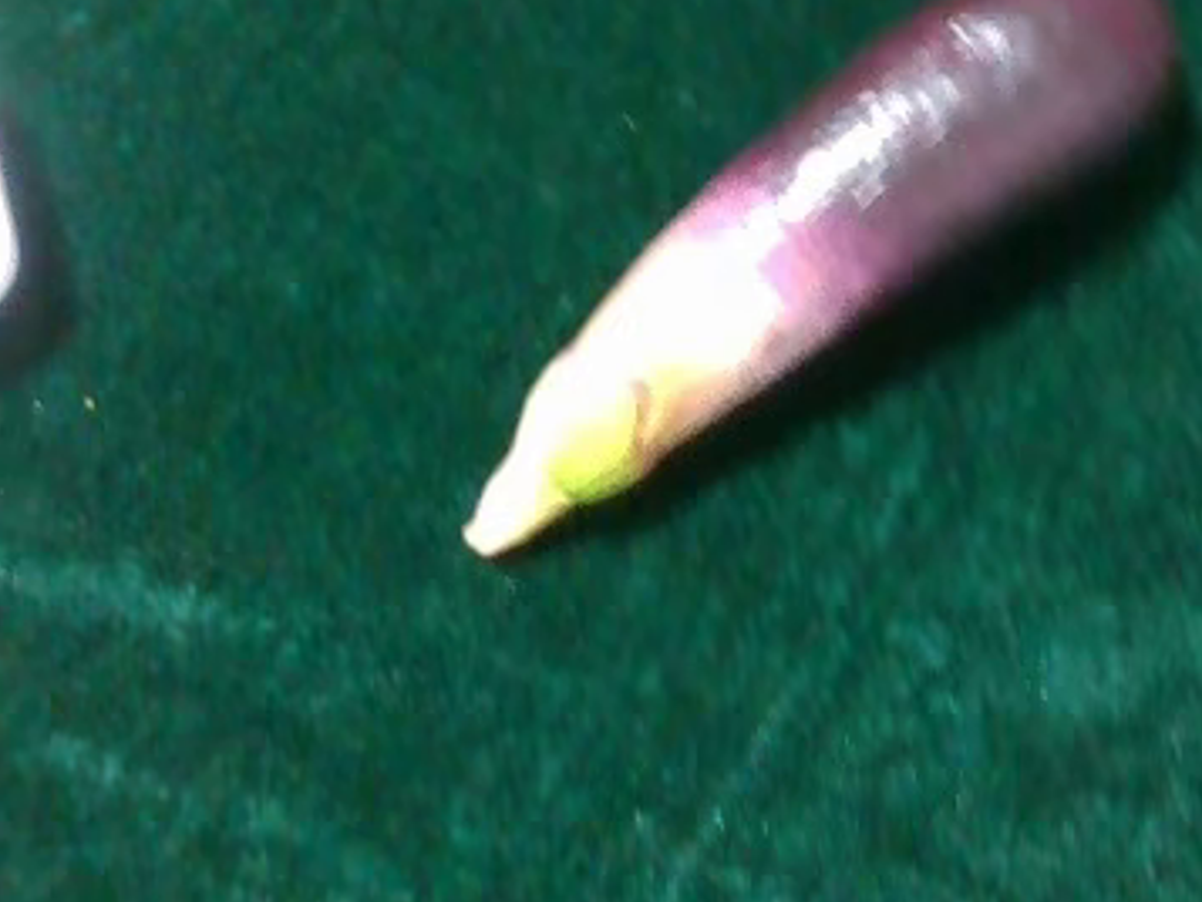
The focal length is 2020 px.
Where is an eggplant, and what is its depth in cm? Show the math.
Pixel: (1015, 85)
Edge pixels: (736, 155), (854, 327)
Span in the image = √((854 − 736)² + (327 − 155)²) = 209 px
True span ≈ 4.0 cm
Depth = focal length × true span ÷ span in the image = 2020 × 4.0 ÷ 209 = 38.7 cm
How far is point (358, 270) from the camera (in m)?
0.41
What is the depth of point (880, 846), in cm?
39.8
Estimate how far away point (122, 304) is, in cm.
41.1
